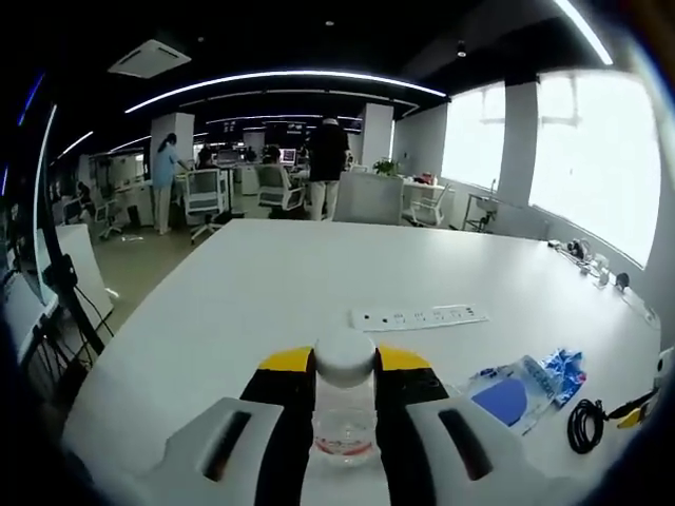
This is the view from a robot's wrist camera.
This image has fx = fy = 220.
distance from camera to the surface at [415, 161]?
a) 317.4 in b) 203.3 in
b) 203.3 in
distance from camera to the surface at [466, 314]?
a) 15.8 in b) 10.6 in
a) 15.8 in
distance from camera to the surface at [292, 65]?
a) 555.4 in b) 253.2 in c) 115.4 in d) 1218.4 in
c) 115.4 in
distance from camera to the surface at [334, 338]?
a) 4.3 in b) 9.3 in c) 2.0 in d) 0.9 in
a) 4.3 in
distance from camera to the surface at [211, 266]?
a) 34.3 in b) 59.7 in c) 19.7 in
c) 19.7 in
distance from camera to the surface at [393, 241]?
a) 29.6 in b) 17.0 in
a) 29.6 in
